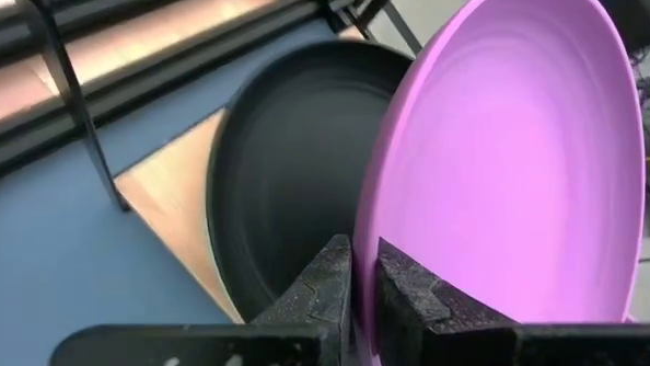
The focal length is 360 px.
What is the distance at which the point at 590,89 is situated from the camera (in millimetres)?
166

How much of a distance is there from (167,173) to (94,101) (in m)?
0.069

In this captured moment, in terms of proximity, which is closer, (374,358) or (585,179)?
(374,358)

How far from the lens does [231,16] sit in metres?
0.265

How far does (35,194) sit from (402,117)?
0.664 ft

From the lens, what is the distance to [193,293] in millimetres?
213

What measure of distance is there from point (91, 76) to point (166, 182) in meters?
0.095

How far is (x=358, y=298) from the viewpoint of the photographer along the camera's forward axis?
87mm

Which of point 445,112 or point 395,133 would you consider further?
point 445,112

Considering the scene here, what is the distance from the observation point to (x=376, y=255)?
3.41 inches

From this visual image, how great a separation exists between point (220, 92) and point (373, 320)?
20.9cm

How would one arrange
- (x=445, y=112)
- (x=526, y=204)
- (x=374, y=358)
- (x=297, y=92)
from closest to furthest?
(x=374, y=358)
(x=445, y=112)
(x=526, y=204)
(x=297, y=92)

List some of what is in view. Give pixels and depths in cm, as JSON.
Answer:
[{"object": "black plate", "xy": [288, 187], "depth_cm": 18.2}, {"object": "shelf board", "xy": [172, 198], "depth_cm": 17.7}]

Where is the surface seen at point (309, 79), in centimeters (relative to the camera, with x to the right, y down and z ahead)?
(-0.8, -5.5, 19.0)

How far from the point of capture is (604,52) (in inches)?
6.21

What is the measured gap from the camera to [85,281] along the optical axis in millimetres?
190

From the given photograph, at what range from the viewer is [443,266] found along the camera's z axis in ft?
0.447

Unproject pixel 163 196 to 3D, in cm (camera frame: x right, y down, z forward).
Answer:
(-8.1, 0.7, 17.6)
